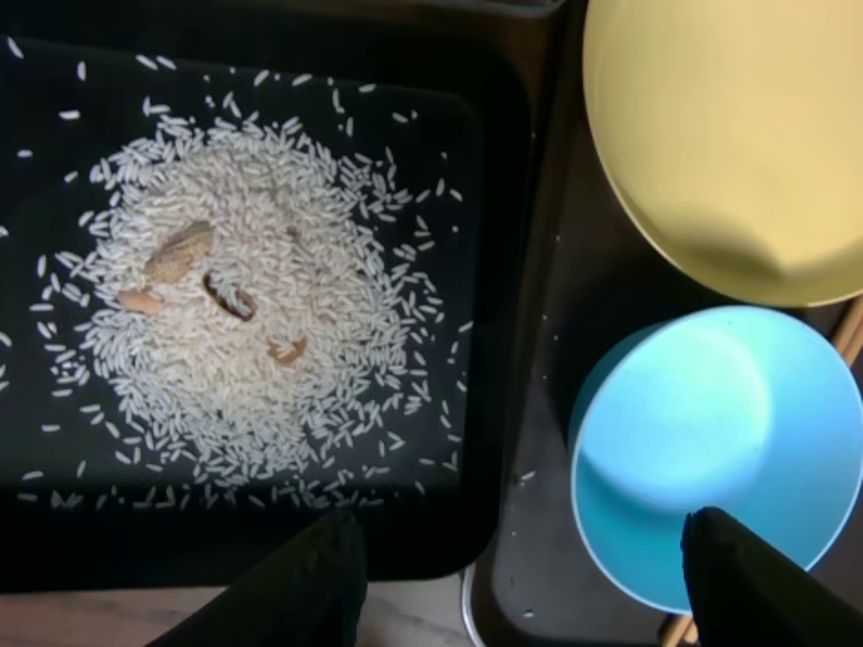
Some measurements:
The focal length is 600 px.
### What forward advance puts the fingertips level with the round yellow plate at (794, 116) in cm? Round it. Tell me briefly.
Close to 20 centimeters.

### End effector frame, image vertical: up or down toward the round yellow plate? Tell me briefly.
In the picture, up.

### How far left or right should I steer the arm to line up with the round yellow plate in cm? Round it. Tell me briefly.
Around 12 centimeters to the right.

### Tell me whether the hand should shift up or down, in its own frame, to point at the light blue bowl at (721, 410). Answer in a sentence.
Move the gripper down.

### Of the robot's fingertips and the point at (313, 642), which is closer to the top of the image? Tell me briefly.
The robot's fingertips are closer to the top edge than the point at (313, 642).

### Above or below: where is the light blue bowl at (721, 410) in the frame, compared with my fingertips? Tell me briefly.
In the frame, the light blue bowl at (721, 410) is above the fingertips.

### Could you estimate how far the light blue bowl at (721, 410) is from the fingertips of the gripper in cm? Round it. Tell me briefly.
20 centimeters away.

